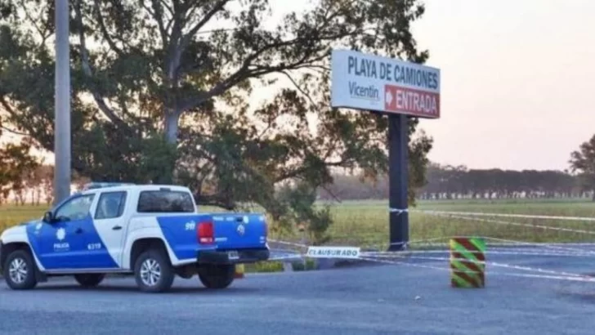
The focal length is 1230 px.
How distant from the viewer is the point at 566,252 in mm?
28984

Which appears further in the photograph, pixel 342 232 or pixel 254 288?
pixel 342 232

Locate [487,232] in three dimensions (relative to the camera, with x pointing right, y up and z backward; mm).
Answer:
(8166, -2792, -53031)

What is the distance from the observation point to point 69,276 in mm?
24438

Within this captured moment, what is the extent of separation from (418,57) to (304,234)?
6841 millimetres

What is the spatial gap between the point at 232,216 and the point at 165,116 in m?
18.9

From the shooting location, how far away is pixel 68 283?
2472 centimetres

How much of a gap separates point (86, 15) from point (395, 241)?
1239 centimetres

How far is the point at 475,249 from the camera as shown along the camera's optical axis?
2125 centimetres

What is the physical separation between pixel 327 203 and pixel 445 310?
23.4 m

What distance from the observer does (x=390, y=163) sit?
112ft

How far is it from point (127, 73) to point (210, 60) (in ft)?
14.5

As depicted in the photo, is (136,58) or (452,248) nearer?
(452,248)

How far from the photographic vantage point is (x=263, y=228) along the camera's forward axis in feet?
69.4

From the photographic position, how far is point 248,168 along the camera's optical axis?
38312mm

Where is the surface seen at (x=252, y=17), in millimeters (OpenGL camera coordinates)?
(-1431, 4820, -39656)

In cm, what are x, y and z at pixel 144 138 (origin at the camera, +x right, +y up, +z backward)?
(-459, 87, -3697)

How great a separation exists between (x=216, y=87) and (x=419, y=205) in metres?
34.1

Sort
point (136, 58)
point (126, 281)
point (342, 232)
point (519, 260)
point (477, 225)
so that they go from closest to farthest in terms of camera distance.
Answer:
point (126, 281) < point (519, 260) < point (136, 58) < point (342, 232) < point (477, 225)

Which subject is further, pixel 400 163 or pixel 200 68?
pixel 200 68

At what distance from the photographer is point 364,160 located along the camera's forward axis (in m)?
40.1

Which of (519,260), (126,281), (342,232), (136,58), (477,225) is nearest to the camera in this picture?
(126,281)

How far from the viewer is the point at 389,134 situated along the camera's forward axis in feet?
113
